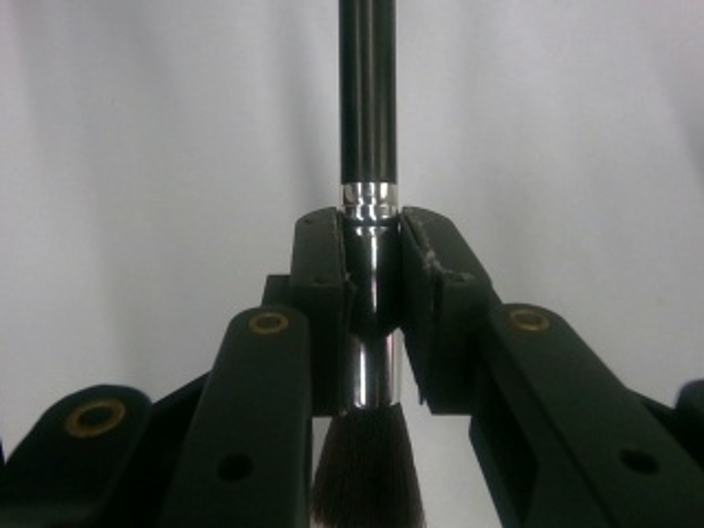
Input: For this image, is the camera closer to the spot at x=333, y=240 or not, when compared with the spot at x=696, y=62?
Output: yes
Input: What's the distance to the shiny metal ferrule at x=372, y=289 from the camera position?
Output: around 0.091 metres
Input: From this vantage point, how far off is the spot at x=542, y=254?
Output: around 0.166 metres
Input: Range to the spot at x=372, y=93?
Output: around 0.090 metres
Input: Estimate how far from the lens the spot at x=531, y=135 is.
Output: around 0.172 metres
